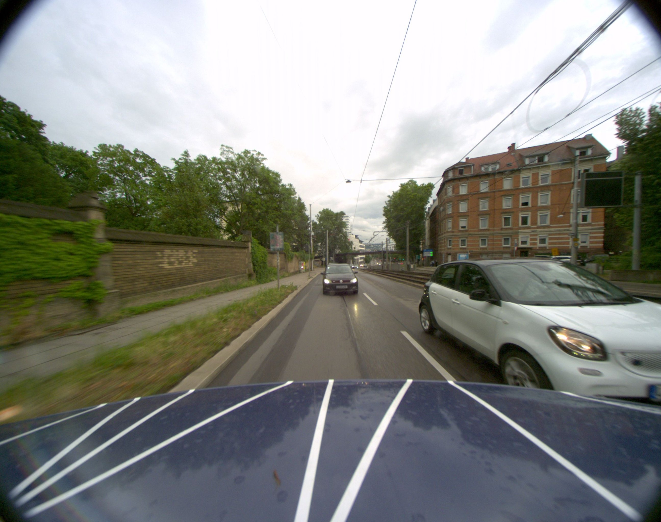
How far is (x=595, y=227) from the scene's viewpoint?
35.7 meters

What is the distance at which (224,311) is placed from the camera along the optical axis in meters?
6.36

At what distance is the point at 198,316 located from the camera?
21.7ft

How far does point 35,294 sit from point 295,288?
29.6 feet

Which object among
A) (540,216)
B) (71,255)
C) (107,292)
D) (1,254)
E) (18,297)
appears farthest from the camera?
(540,216)

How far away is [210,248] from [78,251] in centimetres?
508

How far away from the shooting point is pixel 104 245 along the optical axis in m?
5.71

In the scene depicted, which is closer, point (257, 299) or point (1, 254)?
point (1, 254)

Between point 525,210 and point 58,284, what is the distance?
52.7 metres

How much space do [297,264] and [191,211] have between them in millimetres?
12136

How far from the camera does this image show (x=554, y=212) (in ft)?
124

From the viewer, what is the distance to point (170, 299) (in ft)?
25.8

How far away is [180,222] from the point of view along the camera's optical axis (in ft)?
64.8

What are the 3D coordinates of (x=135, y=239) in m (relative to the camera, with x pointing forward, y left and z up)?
(6.76, 5.72, 0.71)

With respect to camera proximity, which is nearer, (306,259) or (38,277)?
(38,277)

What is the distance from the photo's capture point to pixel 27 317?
170 inches

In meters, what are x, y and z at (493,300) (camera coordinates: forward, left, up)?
(3.56, -2.47, -0.57)

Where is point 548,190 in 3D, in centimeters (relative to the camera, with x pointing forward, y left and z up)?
(3790, -3540, 1193)

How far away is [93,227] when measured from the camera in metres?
5.36

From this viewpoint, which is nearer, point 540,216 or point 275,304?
point 275,304

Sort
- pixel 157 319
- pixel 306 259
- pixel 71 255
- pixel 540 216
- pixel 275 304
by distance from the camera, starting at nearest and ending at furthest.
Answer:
pixel 71 255 → pixel 157 319 → pixel 275 304 → pixel 306 259 → pixel 540 216

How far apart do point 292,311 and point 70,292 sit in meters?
5.25

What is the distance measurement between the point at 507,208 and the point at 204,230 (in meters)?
47.0
